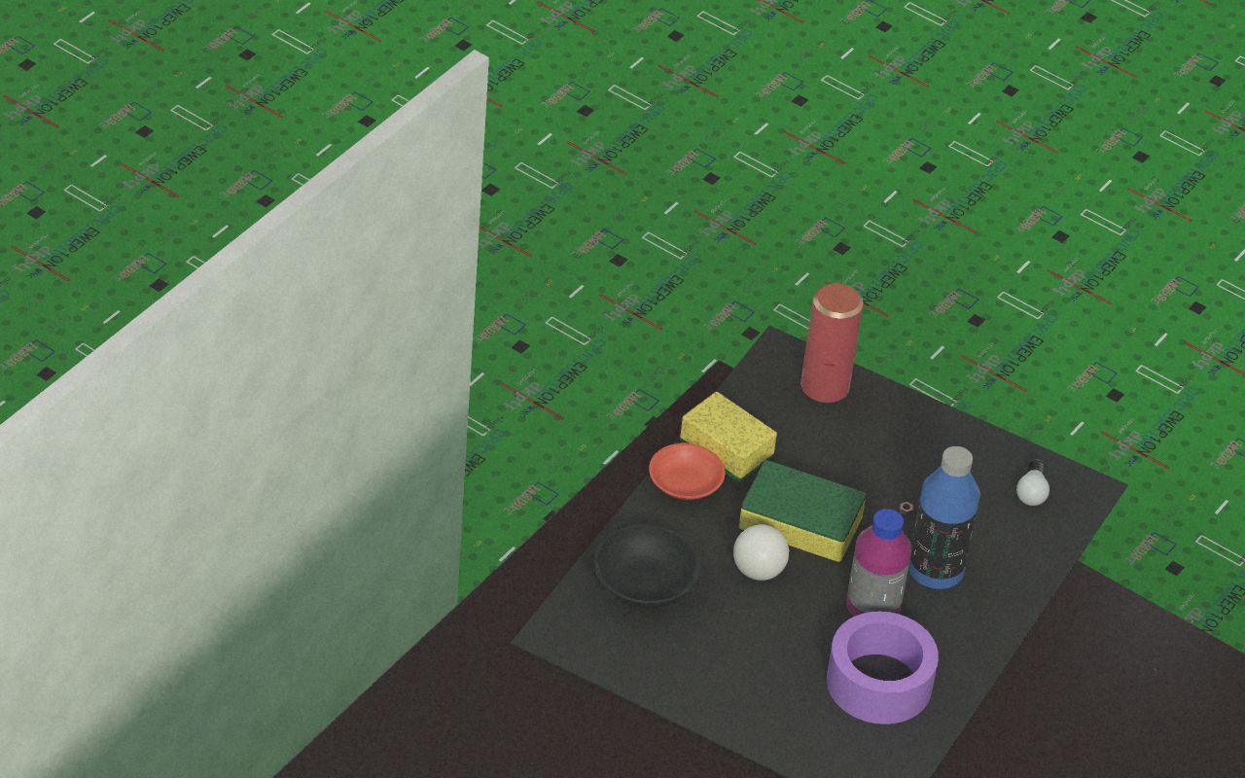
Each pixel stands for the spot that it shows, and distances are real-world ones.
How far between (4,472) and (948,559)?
0.953m

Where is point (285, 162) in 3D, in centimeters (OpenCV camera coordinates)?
(-48.4, -32.5, 533.1)

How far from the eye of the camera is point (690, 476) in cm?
388.6

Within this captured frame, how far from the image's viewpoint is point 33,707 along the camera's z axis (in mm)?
3834

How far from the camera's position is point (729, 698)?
3.679 metres

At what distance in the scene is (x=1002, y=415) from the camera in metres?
5.069

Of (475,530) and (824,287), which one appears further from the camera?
(475,530)

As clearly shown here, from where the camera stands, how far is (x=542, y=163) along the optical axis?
5.368 m

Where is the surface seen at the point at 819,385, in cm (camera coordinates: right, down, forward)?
(21.0, -0.4, 396.1)

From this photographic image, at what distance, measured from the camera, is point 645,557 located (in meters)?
3.797

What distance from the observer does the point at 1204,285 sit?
17.336 ft

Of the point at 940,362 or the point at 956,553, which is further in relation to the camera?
the point at 940,362

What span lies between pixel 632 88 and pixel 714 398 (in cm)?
164.6

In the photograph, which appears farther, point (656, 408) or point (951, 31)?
point (951, 31)

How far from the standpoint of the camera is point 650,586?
3.772 meters

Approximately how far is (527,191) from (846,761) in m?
1.847

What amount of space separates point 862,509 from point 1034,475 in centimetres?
18.9
